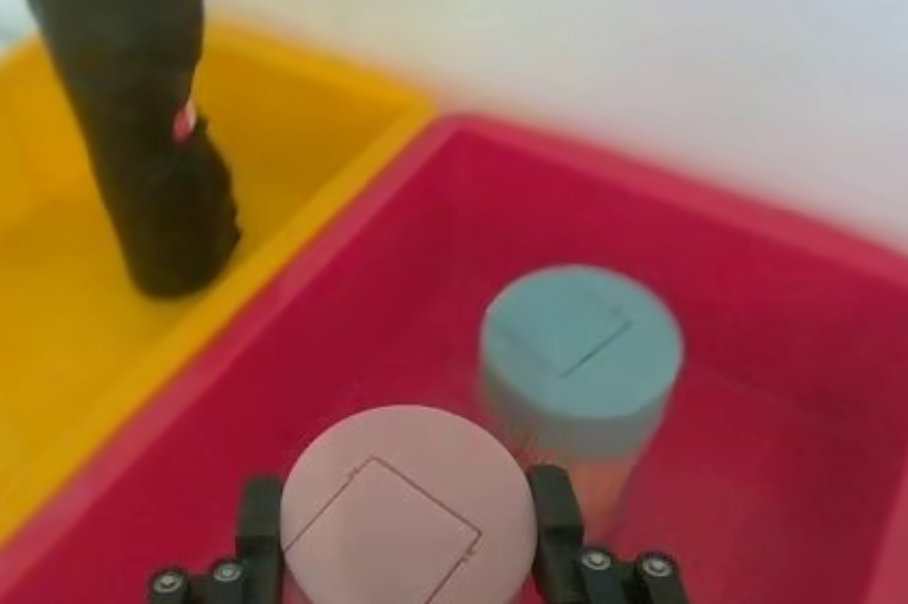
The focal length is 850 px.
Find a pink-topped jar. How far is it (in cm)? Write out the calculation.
Pixel: (401, 538)
Endpoints: (281, 540), (536, 540)
Size in the image = 536 - 281 = 255 px
True size: about 4.8 cm
Depth = focal length * true size / size in the image = 850 * 4.8 / 255 = 16.0 cm
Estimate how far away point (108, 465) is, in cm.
24.5
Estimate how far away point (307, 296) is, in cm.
28.8
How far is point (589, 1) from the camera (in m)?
0.30
